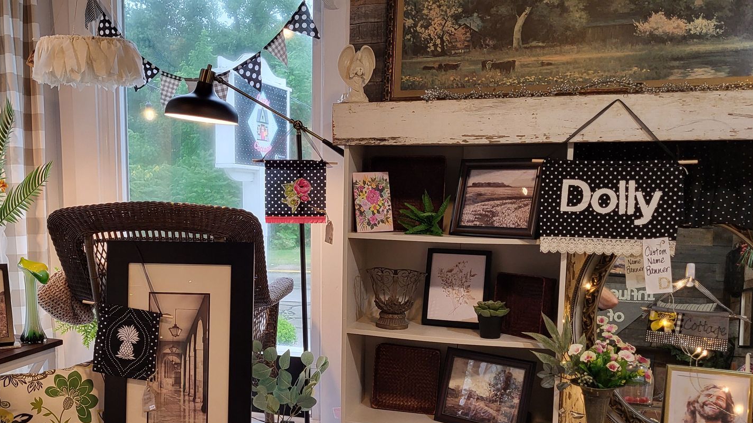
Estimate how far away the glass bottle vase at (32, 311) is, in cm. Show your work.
Edge pixels: (27, 270), (27, 344)
True span ≈ 24.5 cm
Span in pixels = 344 - 270 = 74 px
Focal length ≈ 720 px
Distance from the camera = focal length × true span / span in pixels = 720 × 24.5 / 74 = 238.4 cm
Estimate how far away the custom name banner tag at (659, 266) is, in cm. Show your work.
Edge pixels: (655, 238), (659, 293)
True span ≈ 13.7 cm
Span in pixels = √((659 - 655)² + (293 - 238)²) = 55 px
Distance from the camera = focal length × true span / span in pixels = 720 × 13.7 / 55 = 179.3 cm
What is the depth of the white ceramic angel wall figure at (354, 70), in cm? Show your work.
Edge pixels: (352, 44), (352, 102)
True span ≈ 16.6 cm
Span in pixels = 102 - 44 = 58 px
Distance from the camera = focal length × true span / span in pixels = 720 × 16.6 / 58 = 206.1 cm
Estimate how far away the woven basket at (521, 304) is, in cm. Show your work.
Edge pixels: (522, 274), (522, 337)
True span ≈ 18.0 cm
Span in pixels = 337 - 274 = 63 px
Distance from the camera = focal length × true span / span in pixels = 720 × 18.0 / 63 = 205.7 cm
